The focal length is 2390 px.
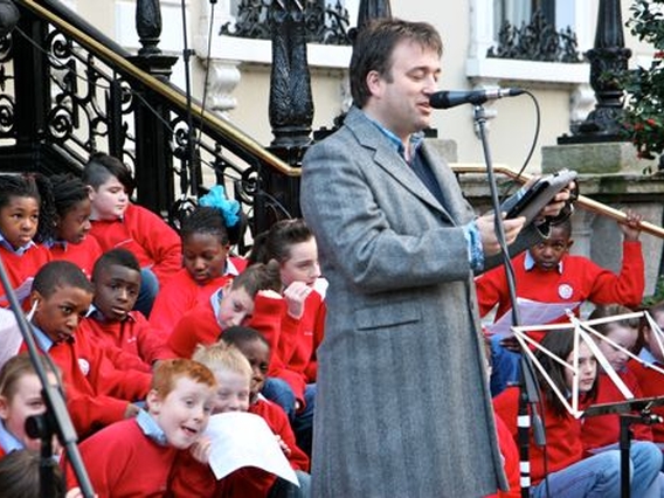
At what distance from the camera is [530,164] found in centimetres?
2235

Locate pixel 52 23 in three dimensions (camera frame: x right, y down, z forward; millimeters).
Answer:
(-1643, -1321, 14031)

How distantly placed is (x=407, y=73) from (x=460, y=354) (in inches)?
33.2

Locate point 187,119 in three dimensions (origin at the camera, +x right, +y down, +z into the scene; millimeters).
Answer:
(-825, -738, 13650)

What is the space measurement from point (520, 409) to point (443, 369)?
0.70 m

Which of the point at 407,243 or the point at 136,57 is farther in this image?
the point at 136,57

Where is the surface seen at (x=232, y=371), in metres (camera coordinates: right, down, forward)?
(-0.37, 0.45, 8.85)

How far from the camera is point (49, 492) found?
5.91 metres

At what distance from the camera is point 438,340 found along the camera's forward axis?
22.7ft

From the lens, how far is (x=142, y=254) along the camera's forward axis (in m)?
12.4

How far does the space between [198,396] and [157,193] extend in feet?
19.0

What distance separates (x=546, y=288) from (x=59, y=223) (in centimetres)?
264

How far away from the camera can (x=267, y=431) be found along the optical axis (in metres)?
8.67

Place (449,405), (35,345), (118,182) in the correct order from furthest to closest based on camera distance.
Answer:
1. (118,182)
2. (449,405)
3. (35,345)

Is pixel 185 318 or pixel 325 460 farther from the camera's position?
pixel 185 318

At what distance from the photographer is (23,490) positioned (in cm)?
717

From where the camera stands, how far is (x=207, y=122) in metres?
13.8

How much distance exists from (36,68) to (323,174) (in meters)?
7.51

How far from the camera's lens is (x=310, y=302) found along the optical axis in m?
10.8

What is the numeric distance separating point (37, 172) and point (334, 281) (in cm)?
727

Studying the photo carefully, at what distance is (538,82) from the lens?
22.6 m

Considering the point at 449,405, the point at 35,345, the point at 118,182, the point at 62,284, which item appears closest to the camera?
the point at 35,345

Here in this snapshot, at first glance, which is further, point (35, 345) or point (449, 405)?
point (449, 405)
